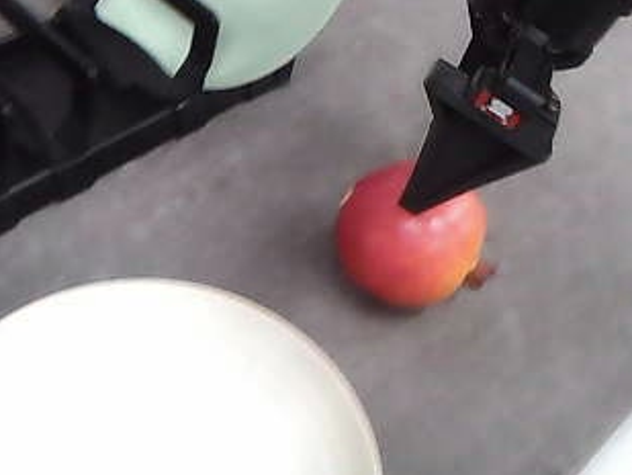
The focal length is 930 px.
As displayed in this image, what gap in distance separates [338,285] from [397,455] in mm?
107

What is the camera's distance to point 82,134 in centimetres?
51.8

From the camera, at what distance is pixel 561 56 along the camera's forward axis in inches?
17.04

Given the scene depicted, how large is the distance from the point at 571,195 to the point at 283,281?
22.0cm

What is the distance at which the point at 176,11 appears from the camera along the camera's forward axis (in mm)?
557

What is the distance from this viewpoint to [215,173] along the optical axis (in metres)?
0.564

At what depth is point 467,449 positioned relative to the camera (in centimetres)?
47.7

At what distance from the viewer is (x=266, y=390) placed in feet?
1.511

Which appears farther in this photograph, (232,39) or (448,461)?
(232,39)

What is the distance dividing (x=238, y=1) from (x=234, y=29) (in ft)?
0.065

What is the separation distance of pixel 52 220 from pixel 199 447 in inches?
6.29

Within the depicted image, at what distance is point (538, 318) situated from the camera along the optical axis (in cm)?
54.4

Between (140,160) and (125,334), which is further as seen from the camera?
(140,160)

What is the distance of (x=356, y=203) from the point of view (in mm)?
501

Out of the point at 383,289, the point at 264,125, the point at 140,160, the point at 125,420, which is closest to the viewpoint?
the point at 125,420

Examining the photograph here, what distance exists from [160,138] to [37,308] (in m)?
0.159

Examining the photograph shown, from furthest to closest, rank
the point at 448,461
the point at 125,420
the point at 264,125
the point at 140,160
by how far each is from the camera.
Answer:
1. the point at 264,125
2. the point at 140,160
3. the point at 448,461
4. the point at 125,420

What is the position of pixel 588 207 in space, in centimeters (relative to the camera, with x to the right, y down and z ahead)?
(18.0, -2.0, 61.6)

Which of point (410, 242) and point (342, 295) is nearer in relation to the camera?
point (410, 242)

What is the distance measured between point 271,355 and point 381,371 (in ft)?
0.218

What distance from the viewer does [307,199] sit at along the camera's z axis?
566 millimetres

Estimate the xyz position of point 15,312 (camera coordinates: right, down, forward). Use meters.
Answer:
(-0.152, 0.038, 0.470)

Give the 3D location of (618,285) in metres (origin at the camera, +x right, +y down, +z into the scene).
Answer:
(0.187, 0.030, 0.576)
